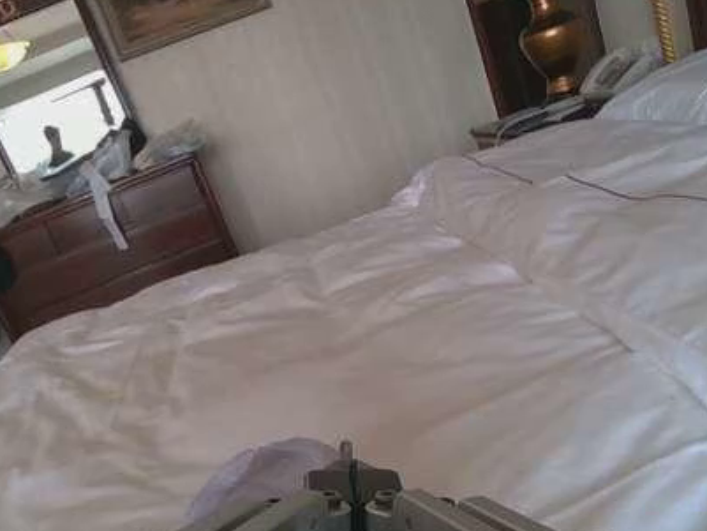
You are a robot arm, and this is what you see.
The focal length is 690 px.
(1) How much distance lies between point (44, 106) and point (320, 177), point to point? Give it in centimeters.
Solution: Roughly 145.0 cm.
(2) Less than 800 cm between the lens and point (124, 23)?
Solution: Yes
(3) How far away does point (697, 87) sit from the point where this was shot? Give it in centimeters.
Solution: Roughly 159.2 cm from the viewpoint.
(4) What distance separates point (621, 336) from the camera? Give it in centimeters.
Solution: 69.0 cm.
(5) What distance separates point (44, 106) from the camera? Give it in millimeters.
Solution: 3440 mm or so.
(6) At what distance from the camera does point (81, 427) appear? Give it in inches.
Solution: Estimated at 38.6 in.
